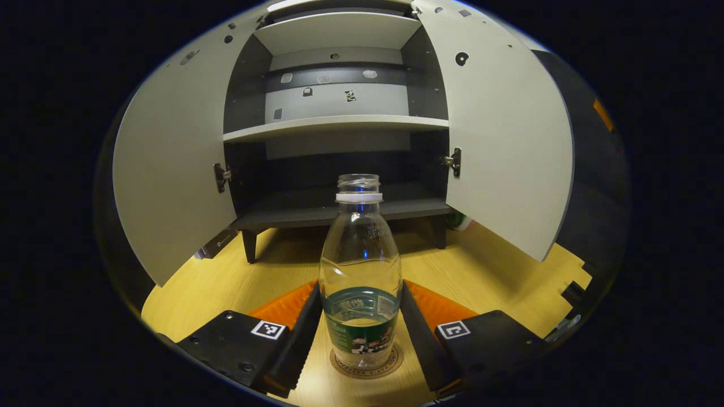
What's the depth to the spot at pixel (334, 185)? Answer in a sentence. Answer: The depth of the spot at pixel (334, 185) is 55.8cm.
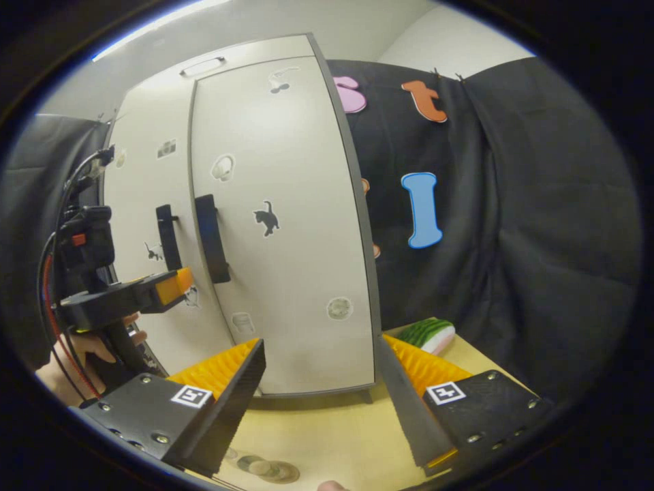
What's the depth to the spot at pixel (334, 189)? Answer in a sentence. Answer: The depth of the spot at pixel (334, 189) is 31.8cm.
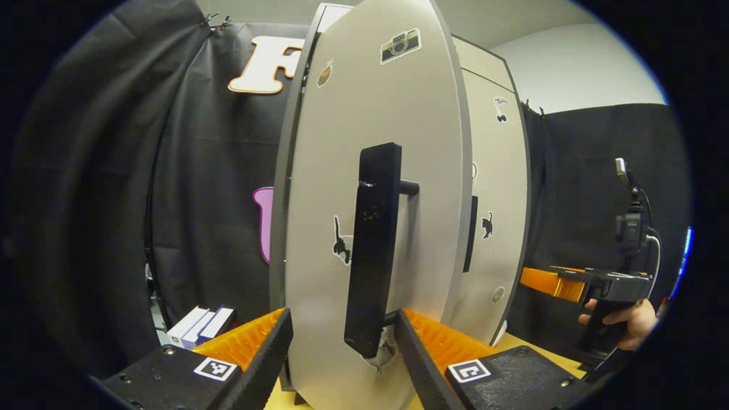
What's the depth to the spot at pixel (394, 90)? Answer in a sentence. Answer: The depth of the spot at pixel (394, 90) is 16.5cm.
